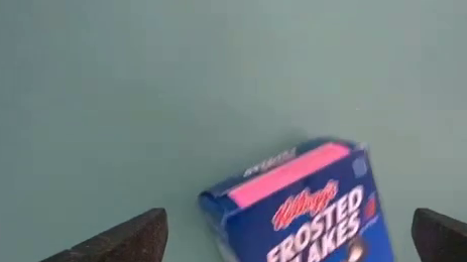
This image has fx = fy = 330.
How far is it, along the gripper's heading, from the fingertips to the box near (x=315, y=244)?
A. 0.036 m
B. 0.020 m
B.
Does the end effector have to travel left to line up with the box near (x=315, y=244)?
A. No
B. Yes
A.
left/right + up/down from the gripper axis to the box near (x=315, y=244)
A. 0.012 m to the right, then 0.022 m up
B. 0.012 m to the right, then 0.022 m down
B.
